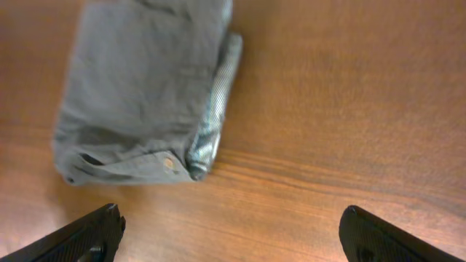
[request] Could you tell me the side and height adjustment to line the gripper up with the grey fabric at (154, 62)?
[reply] left: 10.2 cm and up: 2.4 cm
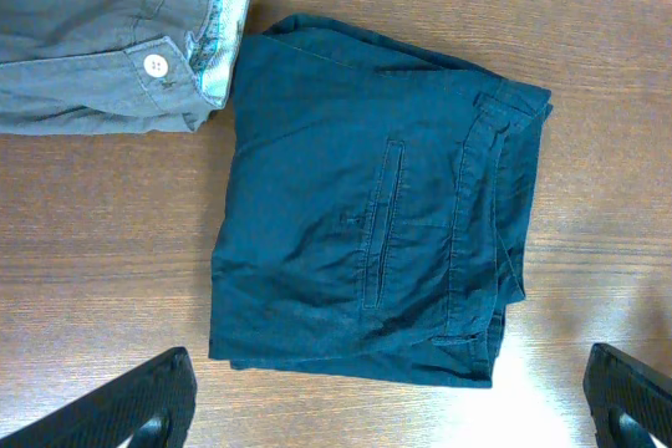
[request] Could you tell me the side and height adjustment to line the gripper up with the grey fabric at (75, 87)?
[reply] left: 21.9 cm and up: 3.6 cm
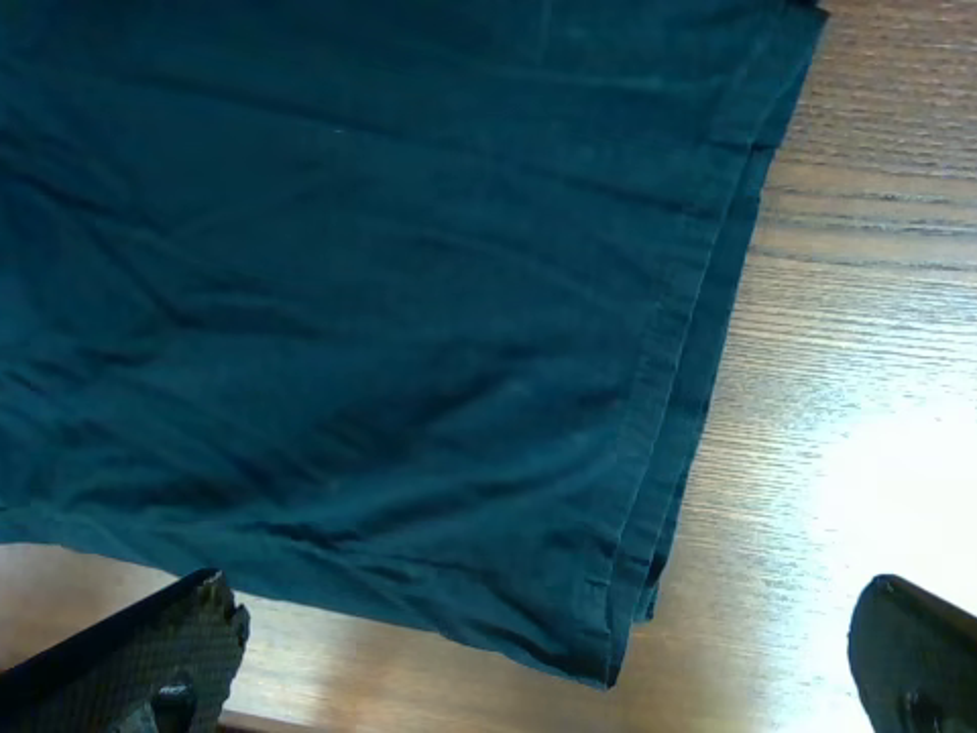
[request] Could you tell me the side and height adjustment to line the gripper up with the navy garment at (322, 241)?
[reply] left: 7.9 cm and up: 1.5 cm
